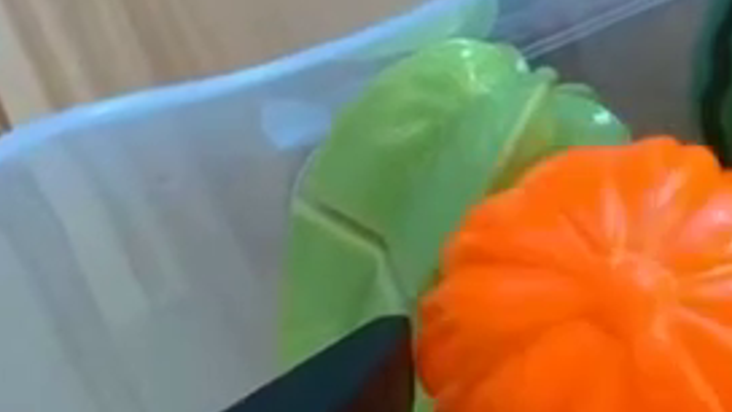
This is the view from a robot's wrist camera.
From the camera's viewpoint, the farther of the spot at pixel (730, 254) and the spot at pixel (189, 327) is the spot at pixel (189, 327).
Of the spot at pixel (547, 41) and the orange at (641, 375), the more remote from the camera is the spot at pixel (547, 41).
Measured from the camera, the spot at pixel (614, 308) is 9 centimeters away.
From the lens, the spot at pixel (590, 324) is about 9 centimeters away.
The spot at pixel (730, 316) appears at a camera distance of 8 centimeters.
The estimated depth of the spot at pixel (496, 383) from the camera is 9 centimeters.
